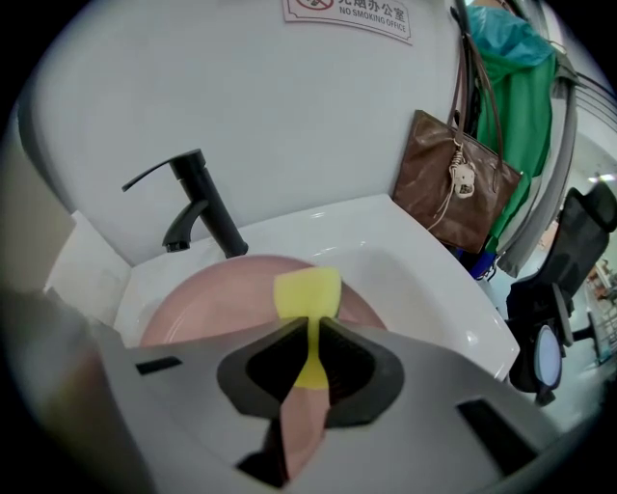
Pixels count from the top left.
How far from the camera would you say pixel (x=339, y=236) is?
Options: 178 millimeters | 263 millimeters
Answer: 263 millimeters
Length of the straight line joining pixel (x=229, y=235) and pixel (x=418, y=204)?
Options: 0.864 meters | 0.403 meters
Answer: 0.403 meters
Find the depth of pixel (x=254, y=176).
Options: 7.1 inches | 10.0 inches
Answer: 10.0 inches
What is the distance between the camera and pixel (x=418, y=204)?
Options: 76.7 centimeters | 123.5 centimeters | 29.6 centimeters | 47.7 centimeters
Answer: 29.6 centimeters
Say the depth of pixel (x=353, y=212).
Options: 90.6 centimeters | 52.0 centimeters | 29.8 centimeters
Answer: 29.8 centimeters
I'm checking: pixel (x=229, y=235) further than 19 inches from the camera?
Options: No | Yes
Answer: No
